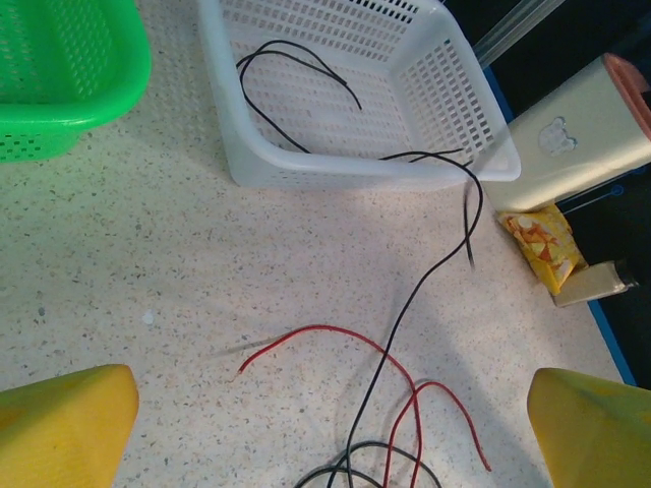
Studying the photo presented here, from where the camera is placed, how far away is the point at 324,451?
0.310 m

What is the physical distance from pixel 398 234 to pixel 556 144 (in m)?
0.247

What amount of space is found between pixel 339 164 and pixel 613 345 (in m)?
0.613

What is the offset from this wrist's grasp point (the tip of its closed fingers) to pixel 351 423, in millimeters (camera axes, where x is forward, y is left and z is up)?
(239, -21, -117)

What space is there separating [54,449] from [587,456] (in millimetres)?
97

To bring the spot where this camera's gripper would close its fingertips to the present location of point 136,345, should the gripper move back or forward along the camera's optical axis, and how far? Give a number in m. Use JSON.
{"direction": "forward", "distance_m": 0.177}

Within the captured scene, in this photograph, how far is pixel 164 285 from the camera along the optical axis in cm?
29.5

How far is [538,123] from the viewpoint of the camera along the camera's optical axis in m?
0.515

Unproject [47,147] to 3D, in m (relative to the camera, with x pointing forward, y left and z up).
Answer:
(0.256, 0.182, 0.062)

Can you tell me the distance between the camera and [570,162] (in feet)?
1.608

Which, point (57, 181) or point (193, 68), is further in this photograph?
point (193, 68)

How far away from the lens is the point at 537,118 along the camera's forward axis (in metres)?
0.516

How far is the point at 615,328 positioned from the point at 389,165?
1.897ft

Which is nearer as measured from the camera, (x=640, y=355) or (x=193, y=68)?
(x=193, y=68)

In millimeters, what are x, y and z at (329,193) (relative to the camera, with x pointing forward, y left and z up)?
(420, -4, 53)

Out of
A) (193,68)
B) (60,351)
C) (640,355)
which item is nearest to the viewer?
(60,351)

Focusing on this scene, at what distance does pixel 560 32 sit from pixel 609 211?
1.083ft

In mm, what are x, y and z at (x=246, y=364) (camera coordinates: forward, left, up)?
(304, 61, -93)

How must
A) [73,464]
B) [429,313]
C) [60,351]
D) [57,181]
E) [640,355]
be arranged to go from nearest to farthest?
[73,464] < [60,351] < [57,181] < [429,313] < [640,355]

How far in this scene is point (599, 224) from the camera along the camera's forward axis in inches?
26.02

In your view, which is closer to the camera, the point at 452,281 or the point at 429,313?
the point at 429,313

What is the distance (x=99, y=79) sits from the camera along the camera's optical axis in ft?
0.883

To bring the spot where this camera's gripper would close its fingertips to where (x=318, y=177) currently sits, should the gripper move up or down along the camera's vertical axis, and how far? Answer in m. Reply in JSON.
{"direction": "up", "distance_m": 0.090}

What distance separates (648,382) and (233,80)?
747 millimetres

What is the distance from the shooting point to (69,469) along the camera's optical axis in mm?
72

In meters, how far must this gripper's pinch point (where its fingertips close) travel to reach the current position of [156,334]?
0.224

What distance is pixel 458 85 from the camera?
1.623 ft
